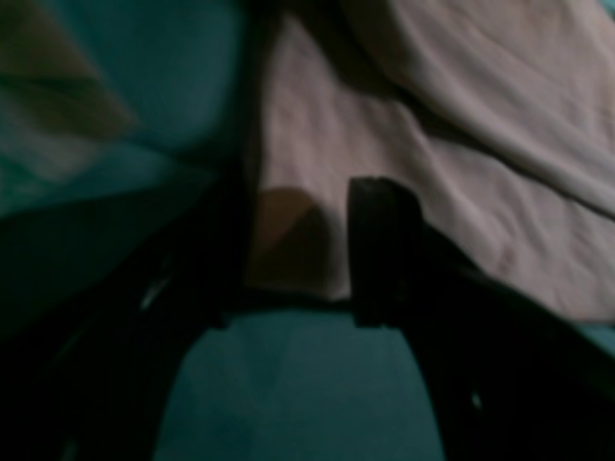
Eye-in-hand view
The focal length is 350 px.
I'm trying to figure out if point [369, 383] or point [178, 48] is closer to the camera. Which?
point [178, 48]

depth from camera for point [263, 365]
It's about 110 mm away.

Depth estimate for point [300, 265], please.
Somewhere near 118 mm.

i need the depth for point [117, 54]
Close to 99 mm.

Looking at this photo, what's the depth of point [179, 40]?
That's 109 mm.

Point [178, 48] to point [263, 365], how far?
Best guess: 103 mm.

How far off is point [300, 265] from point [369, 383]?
It comes to 54 mm.

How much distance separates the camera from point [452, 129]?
The depth is 173 mm.

